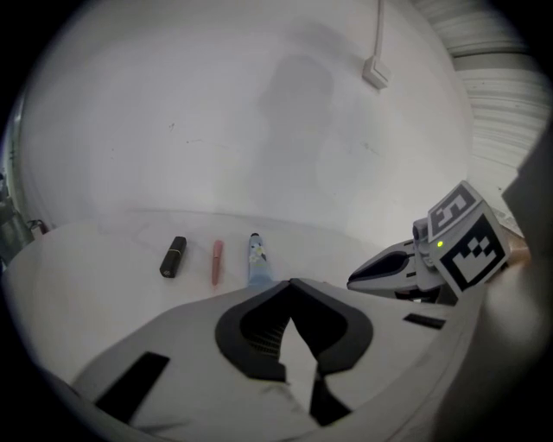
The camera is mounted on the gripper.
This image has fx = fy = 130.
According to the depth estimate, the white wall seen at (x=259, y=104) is 25.5 cm from the camera.
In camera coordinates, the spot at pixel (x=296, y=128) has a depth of 29.9 cm.
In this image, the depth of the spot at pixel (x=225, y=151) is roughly 29.0 cm.
